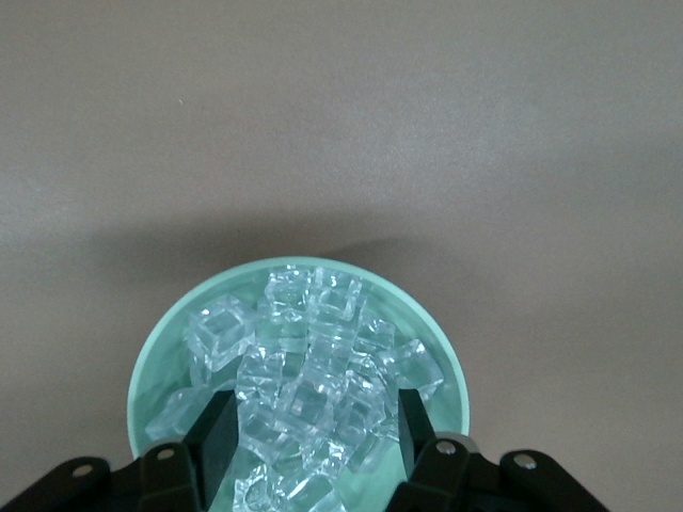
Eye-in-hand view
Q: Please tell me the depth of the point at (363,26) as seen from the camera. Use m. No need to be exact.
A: approx. 0.19 metres
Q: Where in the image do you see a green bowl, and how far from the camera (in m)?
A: (160,367), 0.17 metres
